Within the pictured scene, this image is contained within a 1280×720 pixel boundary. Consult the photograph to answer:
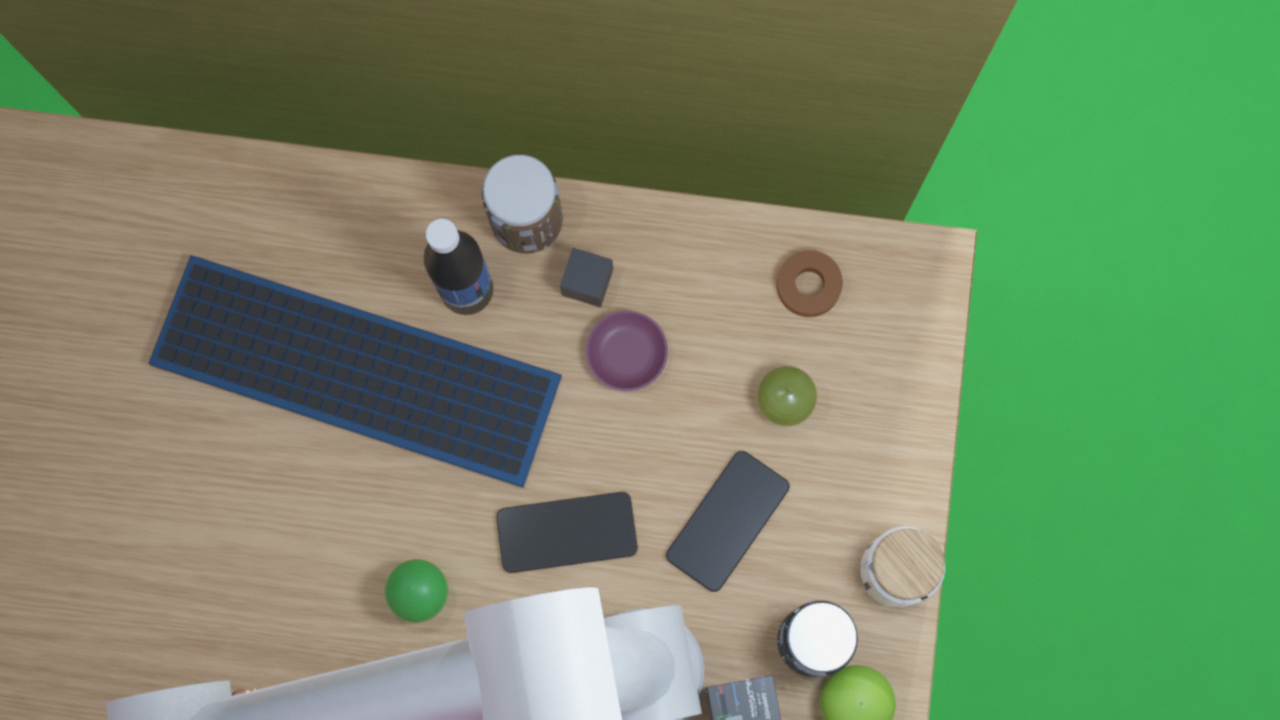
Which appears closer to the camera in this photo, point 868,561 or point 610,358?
point 868,561

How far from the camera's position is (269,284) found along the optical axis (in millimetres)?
1917

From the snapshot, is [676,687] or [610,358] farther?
[610,358]

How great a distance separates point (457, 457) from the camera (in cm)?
187.8

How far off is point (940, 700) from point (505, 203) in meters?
1.33

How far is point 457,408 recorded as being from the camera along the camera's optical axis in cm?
188.5

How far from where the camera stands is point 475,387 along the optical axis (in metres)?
1.89

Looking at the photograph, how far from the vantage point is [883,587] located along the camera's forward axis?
1762mm

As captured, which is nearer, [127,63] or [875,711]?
[875,711]

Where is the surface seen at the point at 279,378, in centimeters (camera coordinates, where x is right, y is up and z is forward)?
(-39.2, -2.0, 189.3)

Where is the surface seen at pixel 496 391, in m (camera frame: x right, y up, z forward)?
(-0.156, -0.034, 1.888)

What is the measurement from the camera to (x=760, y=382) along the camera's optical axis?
186.5 centimetres

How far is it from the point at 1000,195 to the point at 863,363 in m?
1.12

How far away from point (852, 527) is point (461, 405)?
0.44 meters

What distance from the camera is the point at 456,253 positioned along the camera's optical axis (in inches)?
68.27

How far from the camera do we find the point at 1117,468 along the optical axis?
2836mm

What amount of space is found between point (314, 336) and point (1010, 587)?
1365 mm
